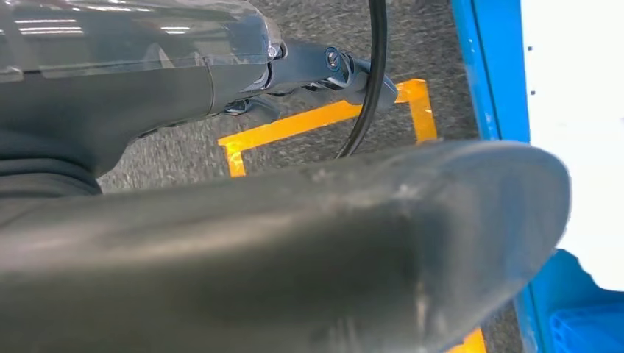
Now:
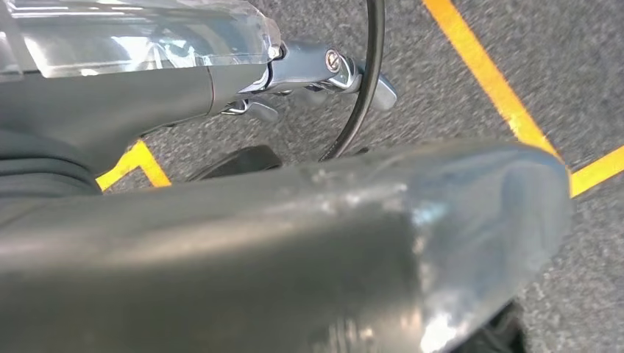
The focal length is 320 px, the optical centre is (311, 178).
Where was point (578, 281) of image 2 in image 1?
out of view
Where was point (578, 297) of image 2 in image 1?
out of view
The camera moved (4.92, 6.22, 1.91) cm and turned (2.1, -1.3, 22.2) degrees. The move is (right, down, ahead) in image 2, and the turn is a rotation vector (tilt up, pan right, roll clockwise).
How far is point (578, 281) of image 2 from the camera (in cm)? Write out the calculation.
Same point in image 1: out of view, so can't triangulate
Estimated depth: about 51.0 cm
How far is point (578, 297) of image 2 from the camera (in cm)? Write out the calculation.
Same point in image 1: out of view, so can't triangulate
Estimated depth: about 51.5 cm
